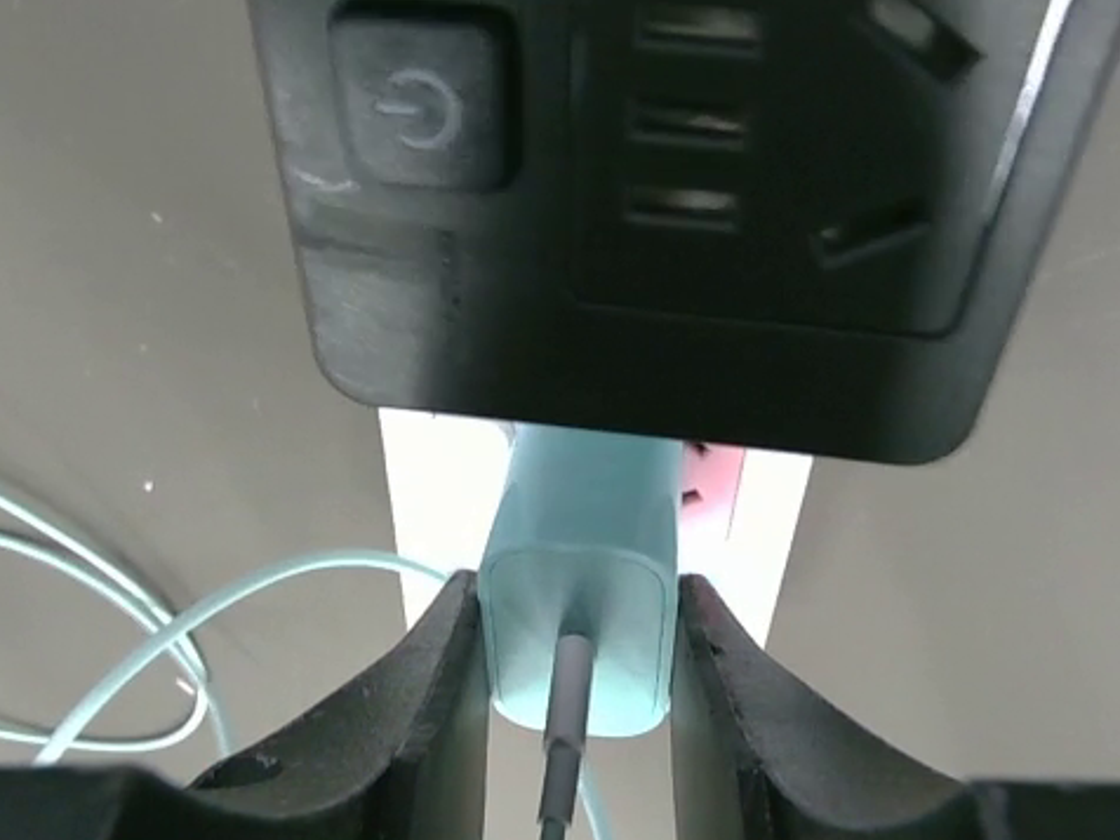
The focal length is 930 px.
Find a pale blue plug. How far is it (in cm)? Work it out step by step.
Position in the image: (582, 544)
Endpoints: (481, 573), (676, 589)
Size in pixels = √((676 − 481)² + (589 − 573)²) = 196 px
Physical size ≈ 2.7 cm
Distance = focal length × physical size / size in pixels = 930 × 2.7 / 196 = 12.8 cm
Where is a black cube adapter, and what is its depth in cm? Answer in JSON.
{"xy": [525, 104], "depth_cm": 6.5}
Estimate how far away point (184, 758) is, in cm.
32.1
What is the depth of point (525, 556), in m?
0.12
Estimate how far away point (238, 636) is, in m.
0.27
